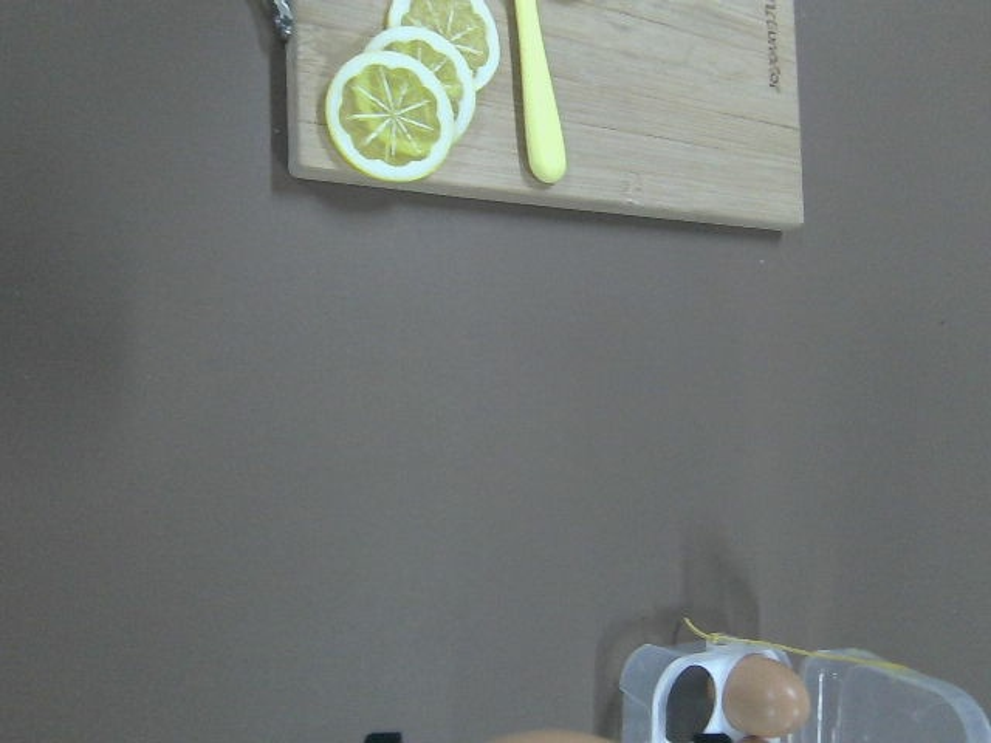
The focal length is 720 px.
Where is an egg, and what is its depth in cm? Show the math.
Pixel: (765, 697)
Edge pixels: (727, 682), (808, 717)
Span in pixels = sqrt((808 - 727)**2 + (717 - 682)**2) = 88 px
True span ~ 4.6 cm
Distance from the camera = focal length * true span / span in pixels = 720 * 4.6 / 88 = 37.6 cm
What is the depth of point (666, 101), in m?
0.415
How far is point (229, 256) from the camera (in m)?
0.309
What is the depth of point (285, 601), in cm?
31.4
